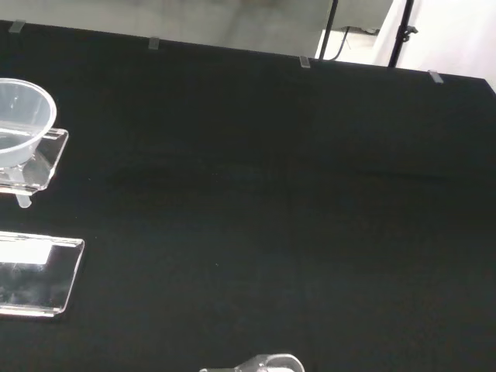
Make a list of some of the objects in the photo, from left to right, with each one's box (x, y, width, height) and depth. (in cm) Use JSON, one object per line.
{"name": "clear plastic bowl", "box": [0, 78, 57, 90], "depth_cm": 41.3}
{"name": "clear acrylic stand", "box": [0, 128, 68, 80], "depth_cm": 38.7}
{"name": "clear acrylic stand", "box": [0, 232, 84, 85], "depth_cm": 53.0}
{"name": "black tripod stand", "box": [319, 0, 99, 67], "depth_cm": 116.3}

